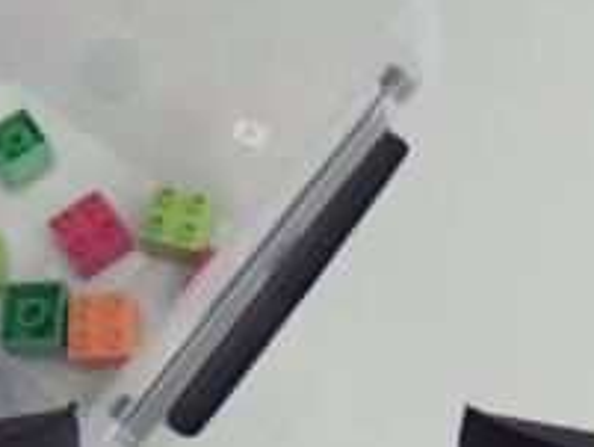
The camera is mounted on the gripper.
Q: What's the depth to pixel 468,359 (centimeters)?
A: It's roughly 32.4 cm from the lens.
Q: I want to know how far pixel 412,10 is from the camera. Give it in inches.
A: 7.6 in or so.
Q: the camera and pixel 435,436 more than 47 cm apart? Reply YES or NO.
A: NO
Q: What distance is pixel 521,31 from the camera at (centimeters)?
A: Around 43.9 cm.
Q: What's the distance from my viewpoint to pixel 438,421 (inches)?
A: About 12.1 in from the camera.
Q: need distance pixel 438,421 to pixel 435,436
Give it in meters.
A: Looks like 0.008 m.
